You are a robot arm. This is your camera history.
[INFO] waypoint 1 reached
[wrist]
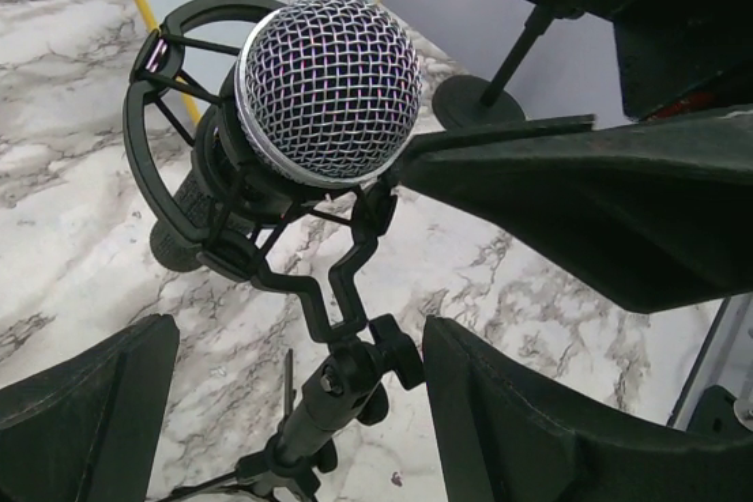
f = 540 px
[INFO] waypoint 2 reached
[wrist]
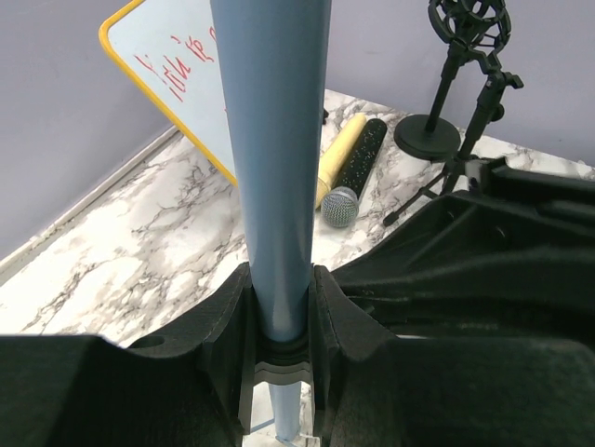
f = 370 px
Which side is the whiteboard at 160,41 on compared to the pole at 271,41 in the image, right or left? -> left
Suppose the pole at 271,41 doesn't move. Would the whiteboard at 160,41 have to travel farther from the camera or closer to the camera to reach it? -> closer
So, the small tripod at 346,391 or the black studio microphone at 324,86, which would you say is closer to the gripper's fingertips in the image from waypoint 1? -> small tripod
